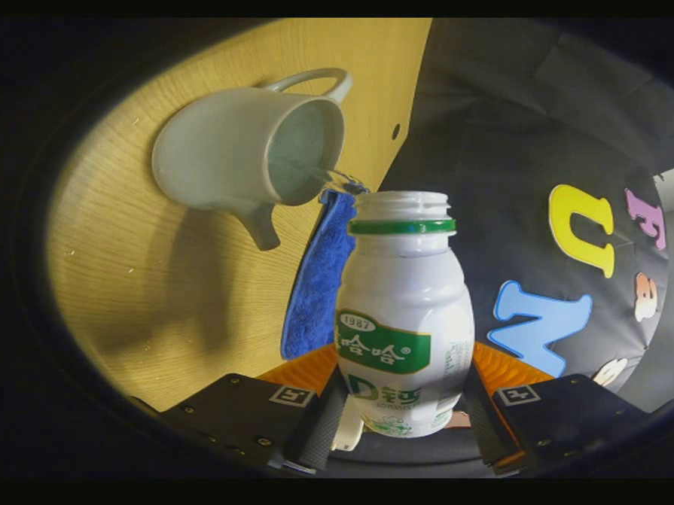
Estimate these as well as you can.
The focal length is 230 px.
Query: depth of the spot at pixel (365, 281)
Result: 3.3 inches
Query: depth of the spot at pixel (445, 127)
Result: 19.4 inches
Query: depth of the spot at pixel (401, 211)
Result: 3.1 inches
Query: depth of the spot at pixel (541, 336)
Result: 14.9 inches
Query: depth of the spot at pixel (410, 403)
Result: 3.1 inches
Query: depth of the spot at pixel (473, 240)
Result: 18.1 inches
